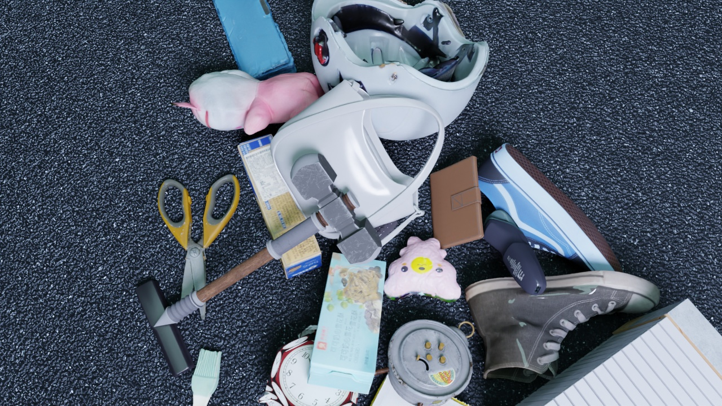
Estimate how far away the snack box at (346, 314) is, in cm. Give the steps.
Edge pixels: (371, 260), (346, 390)
True size ~ 16.5 cm
Size in pixels = sqrt((371 - 346)**2 + (390 - 260)**2) = 132 px
Focal length ~ 520 px
Depth = focal length * true size / size in pixels = 520 * 16.5 / 132 = 65.0 cm
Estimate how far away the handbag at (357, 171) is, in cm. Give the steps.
Edge pixels: (277, 133), (425, 180)
True size ~ 20.2 cm
Size in pixels = sqrt((425 - 277)**2 + (180 - 133)**2) = 155 px
Depth = focal length * true size / size in pixels = 520 * 20.2 / 155 = 67.8 cm
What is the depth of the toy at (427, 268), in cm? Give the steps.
Edge pixels: (383, 289), (461, 289)
True size ~ 10.5 cm
Size in pixels = 461 - 383 = 78 px
Depth = focal length * true size / size in pixels = 520 * 10.5 / 78 = 70.0 cm
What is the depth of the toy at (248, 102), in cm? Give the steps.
Edge pixels: (173, 102), (307, 106)
True size ~ 20.1 cm
Size in pixels = sqrt((307 - 173)**2 + (106 - 102)**2) = 134 px
Depth = focal length * true size / size in pixels = 520 * 20.1 / 134 = 78.0 cm
